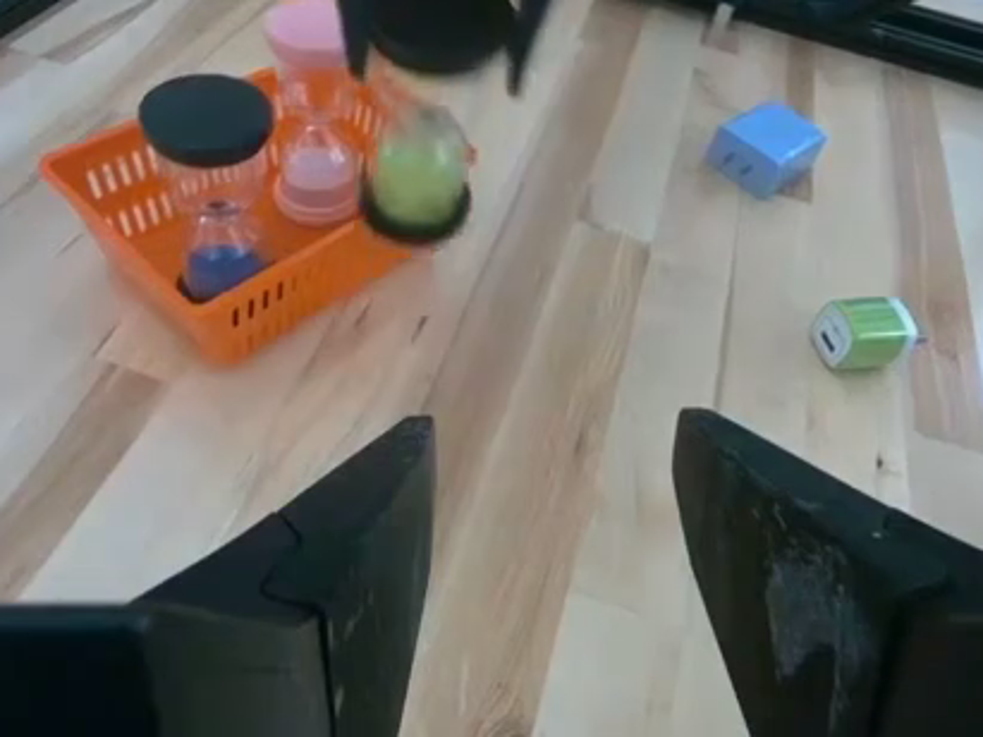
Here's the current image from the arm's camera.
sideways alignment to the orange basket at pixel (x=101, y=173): 7 in to the left
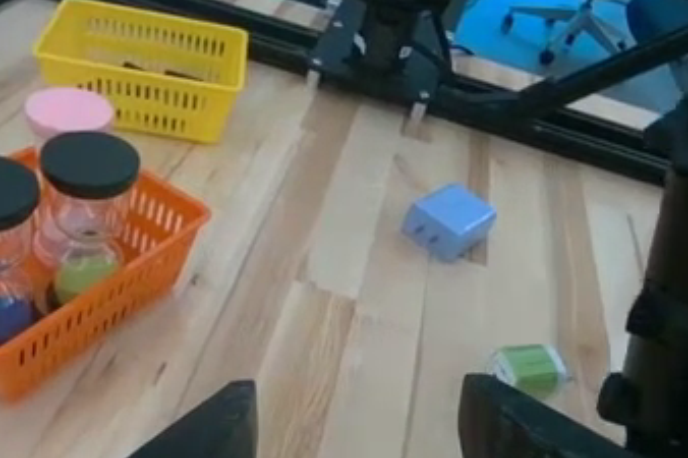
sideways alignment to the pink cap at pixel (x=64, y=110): 5 in to the left
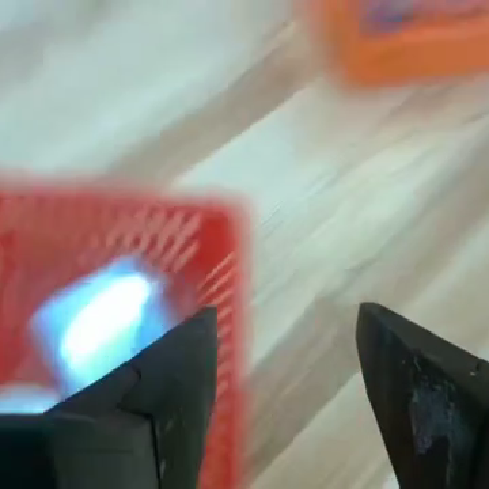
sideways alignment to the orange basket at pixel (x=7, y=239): 4 in to the left
